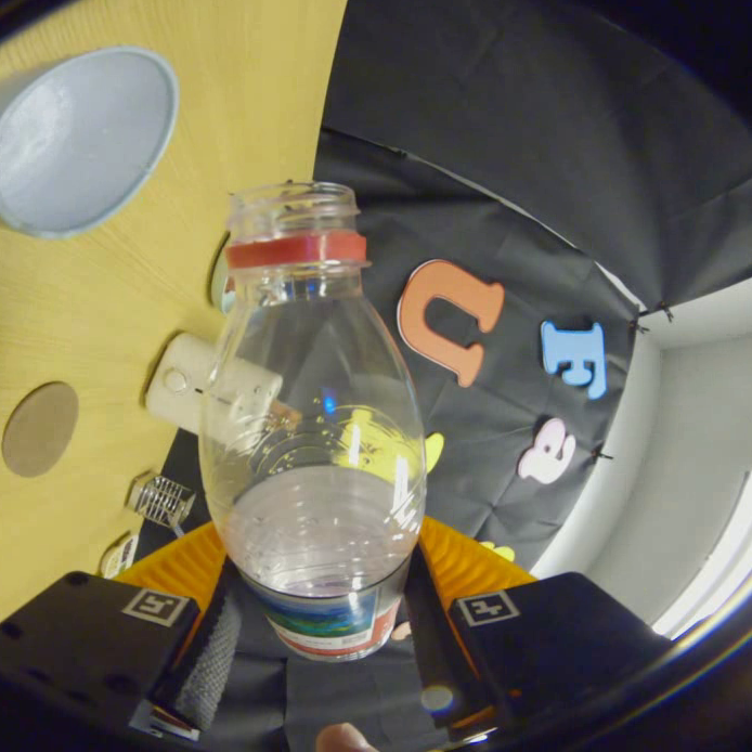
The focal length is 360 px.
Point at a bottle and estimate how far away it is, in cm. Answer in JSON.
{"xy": [311, 433], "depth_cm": 8.0}
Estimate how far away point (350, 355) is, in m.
0.081
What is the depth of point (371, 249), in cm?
84.2
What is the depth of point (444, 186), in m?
0.860
